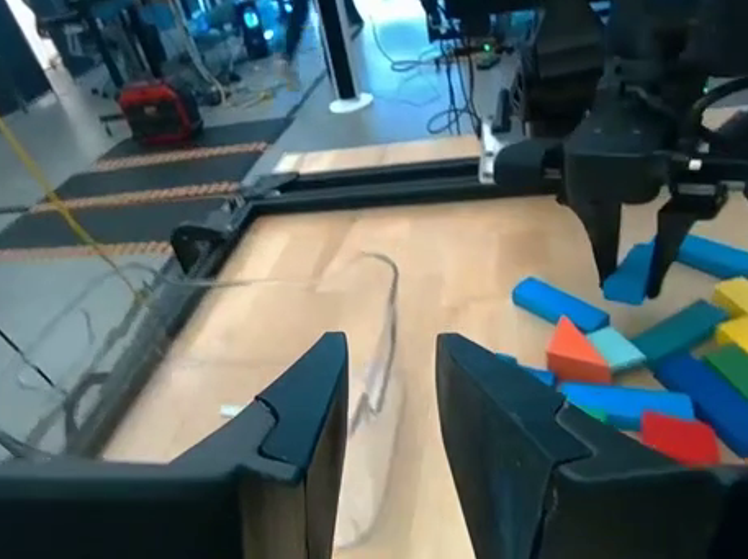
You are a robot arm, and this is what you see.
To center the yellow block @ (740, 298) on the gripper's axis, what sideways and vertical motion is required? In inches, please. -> 10.7 in right, 3.5 in down
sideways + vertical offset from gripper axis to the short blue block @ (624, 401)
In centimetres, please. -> 16.5 cm right, 13.2 cm down
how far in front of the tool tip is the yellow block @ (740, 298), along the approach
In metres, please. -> Approx. 0.251 m
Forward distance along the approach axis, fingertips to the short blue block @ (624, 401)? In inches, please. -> Approx. 7.3 in
